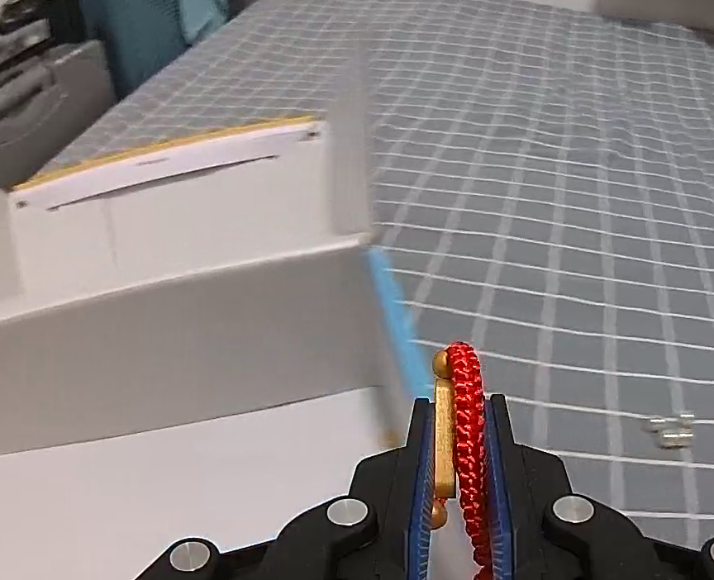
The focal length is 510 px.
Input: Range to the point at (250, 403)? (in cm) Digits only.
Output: 32.0
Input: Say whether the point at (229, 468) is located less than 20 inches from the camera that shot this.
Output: yes
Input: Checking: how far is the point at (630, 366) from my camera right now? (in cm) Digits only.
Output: 32.5
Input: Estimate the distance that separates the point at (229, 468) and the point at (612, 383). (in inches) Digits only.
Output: 10.3
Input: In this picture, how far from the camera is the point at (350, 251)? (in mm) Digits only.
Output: 255
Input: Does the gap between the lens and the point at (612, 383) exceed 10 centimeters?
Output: yes
